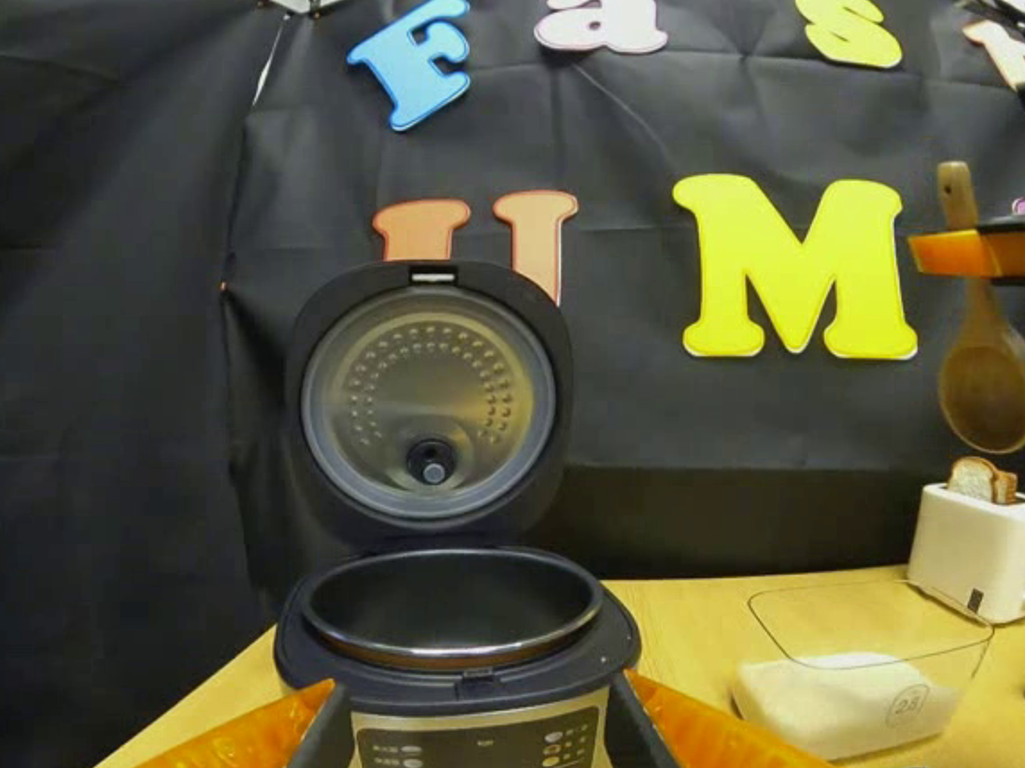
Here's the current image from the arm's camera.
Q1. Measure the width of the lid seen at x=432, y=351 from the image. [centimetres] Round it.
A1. 21 centimetres.

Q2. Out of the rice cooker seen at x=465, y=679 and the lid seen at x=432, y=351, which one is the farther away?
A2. The lid.

